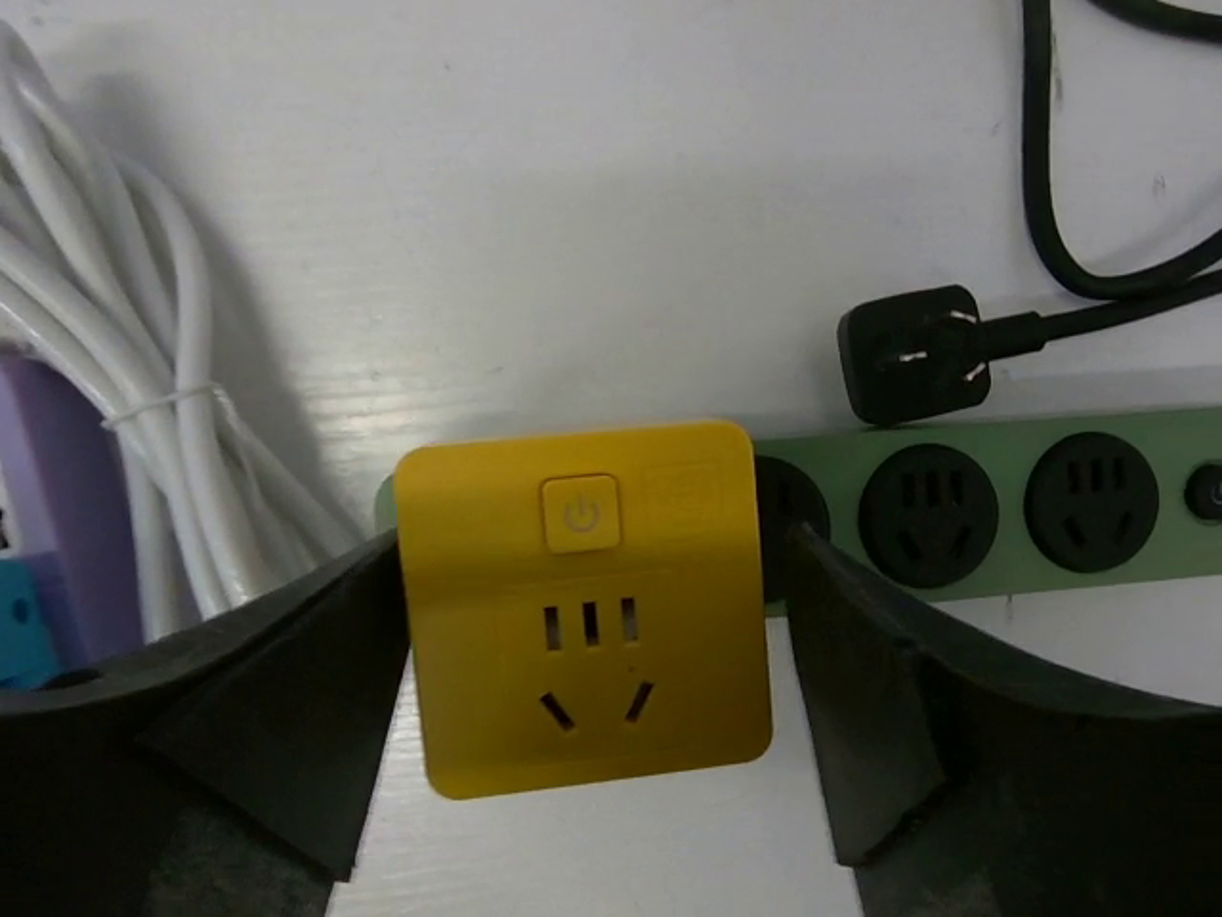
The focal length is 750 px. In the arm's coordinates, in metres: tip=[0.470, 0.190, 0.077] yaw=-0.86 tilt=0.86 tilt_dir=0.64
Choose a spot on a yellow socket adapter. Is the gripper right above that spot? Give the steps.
Yellow socket adapter: pixel (583, 602)
Where the gripper would land: (599, 547)
Gap right in the picture ≈ -0.004 m
Gap up in the picture ≈ -0.006 m
Picture right, in the arm's axes = (cos(yaw), sin(yaw)) = (cos(-0.86), sin(-0.86)) = (0.652, -0.758)
Picture up, in the arm's axes = (-sin(yaw), cos(yaw)) = (0.758, 0.652)
Move = gap right × picture right + gap up × picture up = -0.004 × (0.652, -0.758) + (-0.006) × (0.758, 0.652) = (-0.007, -0.001) m
New position = tip + move = (0.470, 0.190) + (-0.007, -0.001) = (0.463, 0.189) m
Distance to move = √((-0.007)² + (-0.001)²) = 0.007 m
Lined up (within 0.02 m)? 0.007 < 0.02, so yes
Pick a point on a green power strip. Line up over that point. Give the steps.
Green power strip: pixel (993, 505)
Where the gripper would land: (599, 547)
Gap right in the picture ≈ 0.100 m
Gap up in the picture ≈ 0.005 m
Picture right, in the arm's axes = (cos(yaw), sin(yaw)) = (cos(-0.86), sin(-0.86)) = (0.652, -0.758)
Picture up, in the arm's axes = (-sin(yaw), cos(yaw)) = (0.758, 0.652)
Move = gap right × picture right + gap up × picture up = 0.100 × (0.652, -0.758) + 0.005 × (0.758, 0.652) = (0.069, -0.073) m
New position = tip + move = (0.470, 0.190) + (0.069, -0.073) = (0.539, 0.117) m
Distance to move = √(0.069² + (-0.073)²) = 0.100 m
Lined up already (within 0.02 m)? 0.100 ≥ 0.02, so no
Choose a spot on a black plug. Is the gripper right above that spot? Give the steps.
Black plug: pixel (915, 362)
Where the gripper would land: (599, 547)
Gap right in the picture ≈ 0.086 m
Gap up in the picture ≈ 0.041 m
Picture right, in the arm's axes = (cos(yaw), sin(yaw)) = (cos(-0.86), sin(-0.86)) = (0.652, -0.758)
Picture up, in the arm's axes = (-sin(yaw), cos(yaw)) = (0.758, 0.652)
Move = gap right × picture right + gap up × picture up = 0.086 × (0.652, -0.758) + 0.041 × (0.758, 0.652) = (0.087, -0.038) m
New position = tip + move = (0.470, 0.190) + (0.087, -0.038) = (0.557, 0.152) m
Distance to move = √(0.087² + (-0.038)²) = 0.095 m
Lined up (within 0.02 m)? 0.095 ≥ 0.02, so no
